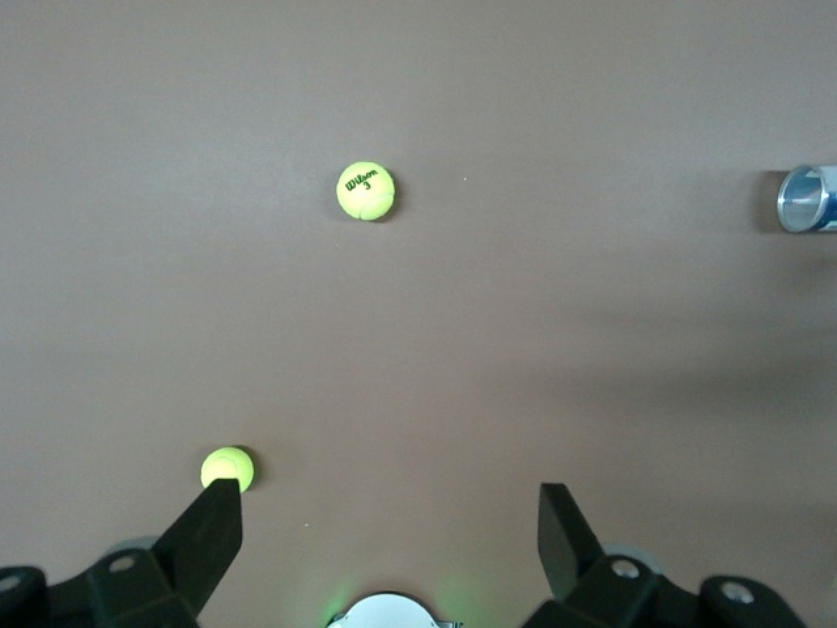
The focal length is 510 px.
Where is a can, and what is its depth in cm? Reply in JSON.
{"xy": [806, 206], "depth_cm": 59.1}
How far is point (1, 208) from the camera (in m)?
0.67
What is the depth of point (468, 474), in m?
0.71
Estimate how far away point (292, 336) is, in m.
0.68
